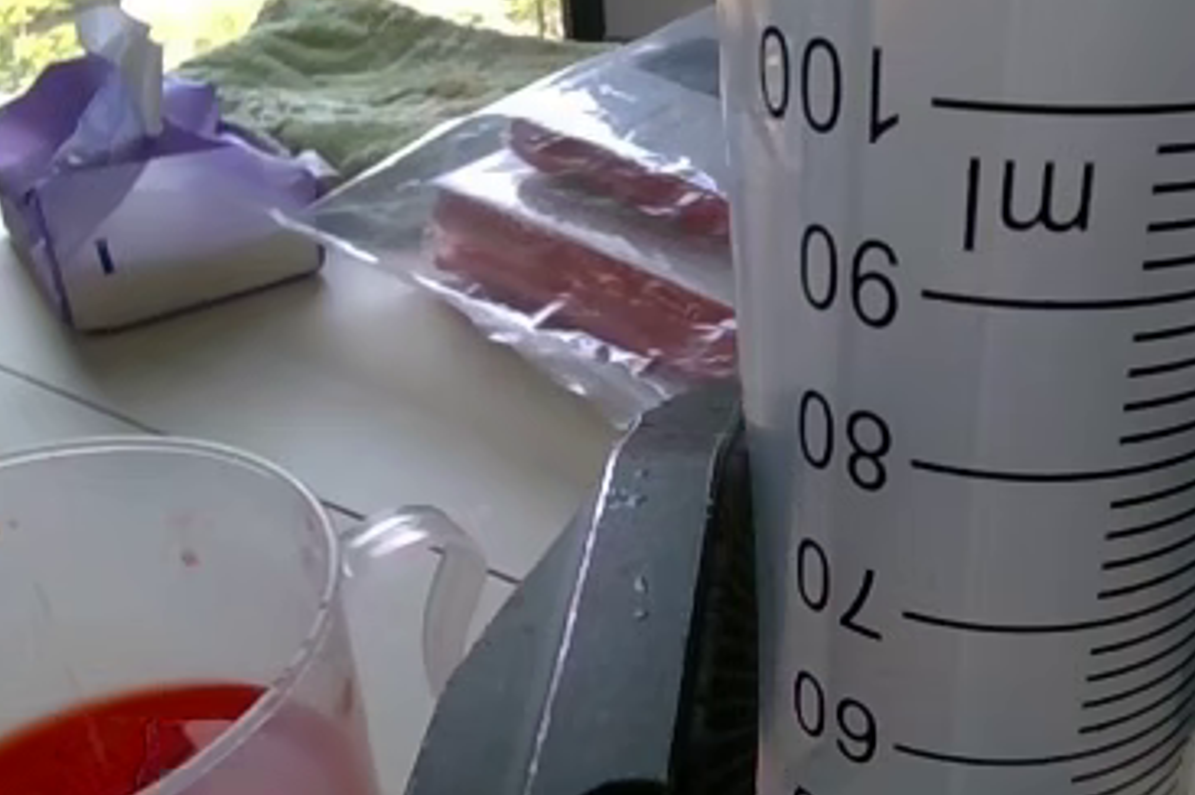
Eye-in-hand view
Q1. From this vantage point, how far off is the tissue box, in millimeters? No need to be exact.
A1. 473 mm

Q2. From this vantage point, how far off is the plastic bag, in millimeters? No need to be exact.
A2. 446 mm

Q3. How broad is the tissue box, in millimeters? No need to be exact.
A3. 123 mm

